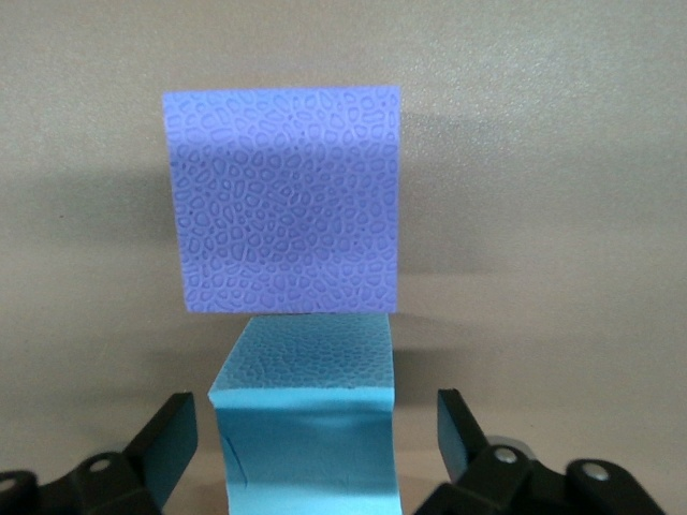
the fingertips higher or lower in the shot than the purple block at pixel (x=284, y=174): lower
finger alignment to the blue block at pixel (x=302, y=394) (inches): left by 0 / up by 1
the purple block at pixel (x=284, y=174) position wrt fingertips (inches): left by 0 / up by 3 / back by 2
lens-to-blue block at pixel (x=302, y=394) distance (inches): 5
